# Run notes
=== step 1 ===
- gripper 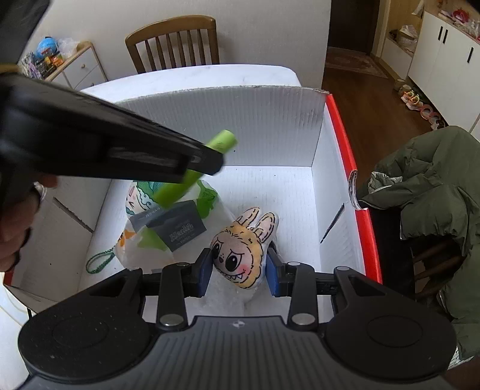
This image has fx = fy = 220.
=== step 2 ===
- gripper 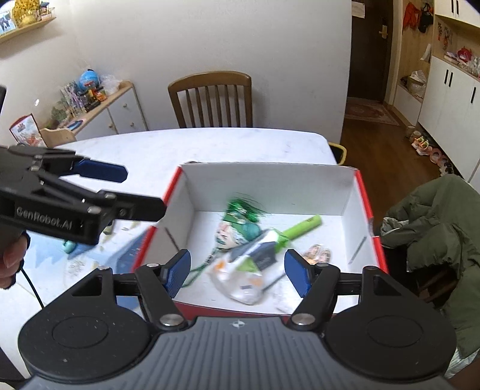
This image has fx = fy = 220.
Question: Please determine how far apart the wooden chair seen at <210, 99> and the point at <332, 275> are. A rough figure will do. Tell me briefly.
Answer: Somewhere around 124 cm.

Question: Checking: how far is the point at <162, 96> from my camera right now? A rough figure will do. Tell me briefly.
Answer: 124 cm, roughly.

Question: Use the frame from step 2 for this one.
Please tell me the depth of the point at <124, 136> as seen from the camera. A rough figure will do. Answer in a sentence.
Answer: That's 69 cm.

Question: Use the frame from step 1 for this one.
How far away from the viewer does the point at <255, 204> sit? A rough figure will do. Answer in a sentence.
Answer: I'd say 25 cm.

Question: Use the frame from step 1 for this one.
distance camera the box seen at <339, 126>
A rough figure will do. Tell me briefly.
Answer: Roughly 15 cm from the viewpoint.

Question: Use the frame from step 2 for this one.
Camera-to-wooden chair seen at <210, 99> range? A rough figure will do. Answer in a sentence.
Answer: It's about 116 cm away.

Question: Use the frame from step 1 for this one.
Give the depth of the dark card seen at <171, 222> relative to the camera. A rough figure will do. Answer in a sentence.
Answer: I'd say 19 cm.

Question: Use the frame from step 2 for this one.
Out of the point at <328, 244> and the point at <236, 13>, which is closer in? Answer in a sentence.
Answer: That would be the point at <328, 244>.

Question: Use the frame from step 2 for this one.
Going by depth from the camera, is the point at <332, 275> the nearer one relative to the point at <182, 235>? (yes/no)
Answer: Yes

